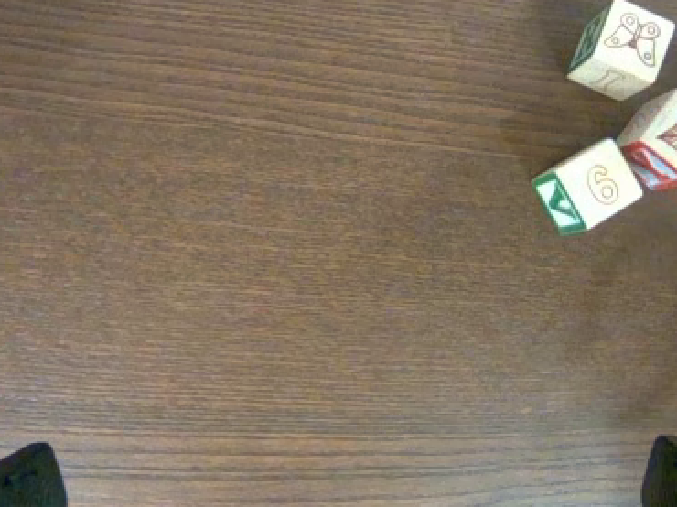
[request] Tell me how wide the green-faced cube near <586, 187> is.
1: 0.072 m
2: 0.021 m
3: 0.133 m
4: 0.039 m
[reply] 4
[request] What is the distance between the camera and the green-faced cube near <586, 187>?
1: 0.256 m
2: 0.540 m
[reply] 1
